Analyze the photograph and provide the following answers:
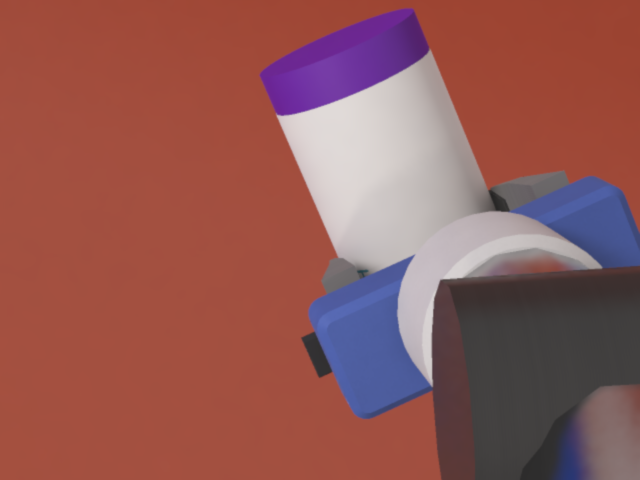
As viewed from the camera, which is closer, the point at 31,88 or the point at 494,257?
the point at 494,257

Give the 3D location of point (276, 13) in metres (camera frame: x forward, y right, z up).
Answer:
(2.120, -0.054, 0.279)

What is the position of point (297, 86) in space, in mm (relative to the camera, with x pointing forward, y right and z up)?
(594, -8, 53)

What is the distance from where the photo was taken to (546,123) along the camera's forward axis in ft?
6.67

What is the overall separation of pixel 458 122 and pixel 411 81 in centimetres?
3.0

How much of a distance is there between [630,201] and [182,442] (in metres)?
0.59

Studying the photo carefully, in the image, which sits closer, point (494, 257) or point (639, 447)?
point (639, 447)

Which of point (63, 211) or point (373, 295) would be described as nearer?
point (373, 295)

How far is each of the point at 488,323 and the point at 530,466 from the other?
0.03 meters

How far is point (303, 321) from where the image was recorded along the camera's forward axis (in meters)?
1.88

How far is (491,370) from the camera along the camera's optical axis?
0.38m

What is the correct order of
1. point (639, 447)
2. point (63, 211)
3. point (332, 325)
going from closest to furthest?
point (639, 447) < point (332, 325) < point (63, 211)

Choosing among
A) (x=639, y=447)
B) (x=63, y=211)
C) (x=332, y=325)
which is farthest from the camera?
(x=63, y=211)

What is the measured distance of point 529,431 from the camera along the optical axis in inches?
14.93

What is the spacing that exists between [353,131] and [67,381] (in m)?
1.29

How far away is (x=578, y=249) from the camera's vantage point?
48.2 cm

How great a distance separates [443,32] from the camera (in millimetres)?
2108

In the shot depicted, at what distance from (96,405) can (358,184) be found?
4.135 feet

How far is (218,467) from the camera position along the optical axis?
5.845 ft

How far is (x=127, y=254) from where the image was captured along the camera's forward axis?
192.3 centimetres

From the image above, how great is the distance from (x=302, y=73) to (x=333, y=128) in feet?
0.07

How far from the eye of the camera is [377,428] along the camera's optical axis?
181.0 cm

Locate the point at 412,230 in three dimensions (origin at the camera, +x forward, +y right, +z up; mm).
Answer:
(600, 32, 3)
